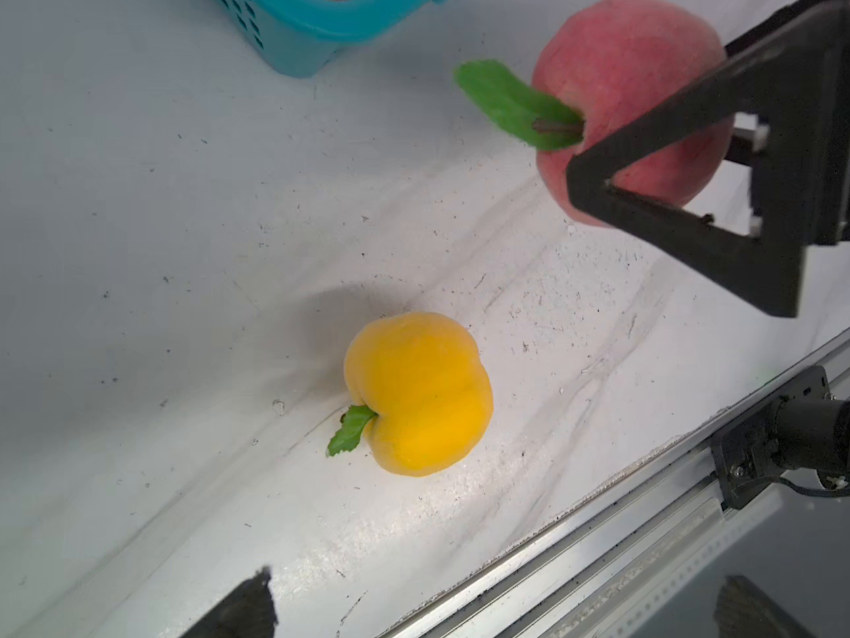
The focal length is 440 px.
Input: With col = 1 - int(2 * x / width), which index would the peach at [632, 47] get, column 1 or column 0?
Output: column 0
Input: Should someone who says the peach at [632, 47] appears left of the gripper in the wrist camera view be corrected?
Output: yes
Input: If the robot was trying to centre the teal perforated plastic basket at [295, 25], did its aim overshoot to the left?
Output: no
